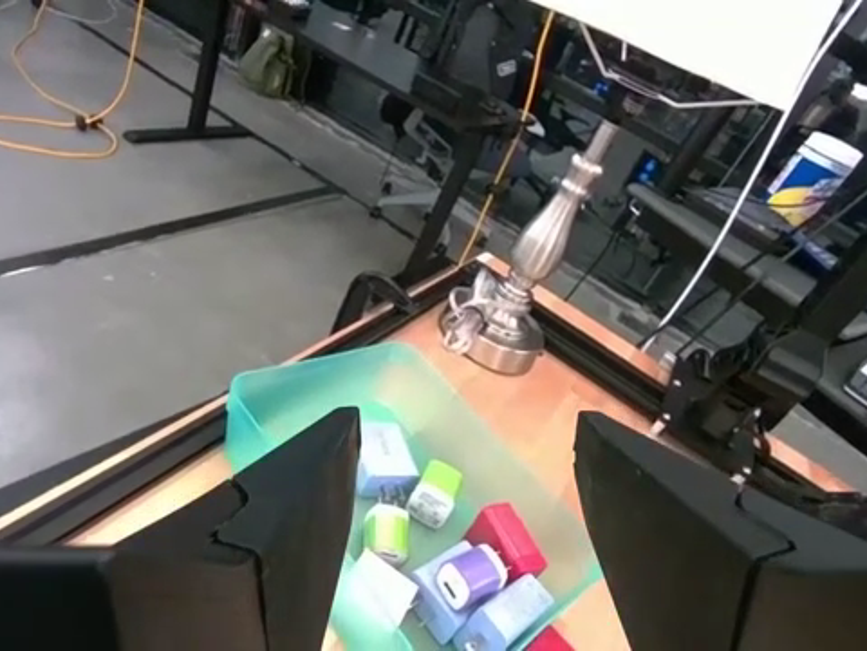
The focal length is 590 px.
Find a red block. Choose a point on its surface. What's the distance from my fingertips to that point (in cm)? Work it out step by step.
Where the fingertips would meet: pixel (464, 433), depth ≈ 11.0 cm
Red block: pixel (499, 530), depth ≈ 42.1 cm
Forward = object depth - fingertip depth = 42.1 - 11.0 = 31.1 cm
Right of the fingertips ≈ 5.4 cm
Down from the fingertips ≈ 12.4 cm
Distance = √(forward² + right² + down²) = √(31.1² + 5.4² + 12.4²) = 33.9 cm
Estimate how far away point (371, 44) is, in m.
2.316
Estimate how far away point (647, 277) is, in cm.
326.7
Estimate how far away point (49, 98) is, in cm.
258.4
